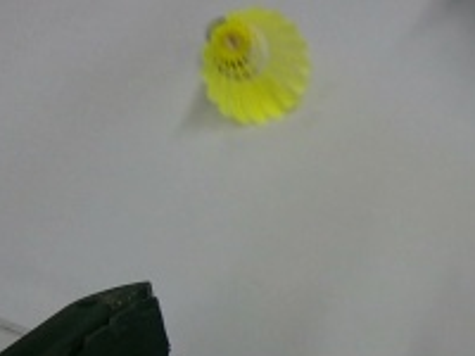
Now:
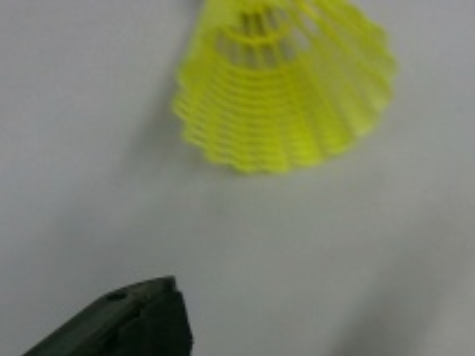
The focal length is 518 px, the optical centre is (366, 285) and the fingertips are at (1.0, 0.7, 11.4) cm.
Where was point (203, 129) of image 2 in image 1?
[218, 101]
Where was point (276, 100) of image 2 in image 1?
[253, 93]
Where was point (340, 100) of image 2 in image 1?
[286, 81]
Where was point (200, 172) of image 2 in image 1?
[220, 124]
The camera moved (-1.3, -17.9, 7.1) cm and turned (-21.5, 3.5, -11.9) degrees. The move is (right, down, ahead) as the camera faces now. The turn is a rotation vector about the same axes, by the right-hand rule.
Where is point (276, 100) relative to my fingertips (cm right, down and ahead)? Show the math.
In image 1: (253, 93)
Lens distortion: small
Corrected for the turn = (253, 93) rotated by (21.5, -3.5, 11.9) degrees = (262, -215)
Parallax in y = -215 - 100 = -315 px
Pixels from centre = -215 - 285 = -500 px
Depth = (focal length × move down - pixels from centre × move ahead) / parallax = (518 × (-17.9) - (-500) × 7.1) / (-315) = (-9272.2 - (-3550)) / (-315) = -5722.2 / (-315) = 18.2 cm
Right of the camera = (x - centre x) × depth / focal length = (276 - 366) × 18.2 / 518 = -3.2 cm
Down from the camera = (y - centre y) × depth / focal length = (100 - 285) × 18.2 / 518 = -6.5 cm
From the fingertips = (right, down, depth) - fingertips = (-3.2, -6.5, 18.2) - (1.0, 0.7, 11.4) = (-4.2, -7.2, 6.8) cm
Would the fingertips close on that exact spot? no
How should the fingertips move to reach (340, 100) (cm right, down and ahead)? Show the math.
In image 1: (286, 81)
Lens distortion: small
Corrected for the turn = (286, 81) rotated by (21.5, -3.5, 11.9) degrees = (307, -222)
Parallax in y = -222 - 100 = -322 px
Pixels from centre = -222 - 285 = -507 px
Depth = (focal length × move down - pixels from centre × move ahead) / parallax = (518 × (-17.9) - (-507) × 7.1) / (-322) = (-9272.2 - (-3599.7)) / (-322) = -5672.5 / (-322) = 17.6 cm
Right of the camera = (x - centre x) × depth / focal length = (340 - 366) × 17.6 / 518 = -0.9 cm
Down from the camera = (y - centre y) × depth / focal length = (100 - 285) × 17.6 / 518 = -6.3 cm
From the fingertips = (right, down, depth) - fingertips = (-0.9, -6.3, 17.6) - (1.0, 0.7, 11.4) = (-1.9, -7.0, 6.2) cm
Would the fingertips close on that exact spot? no
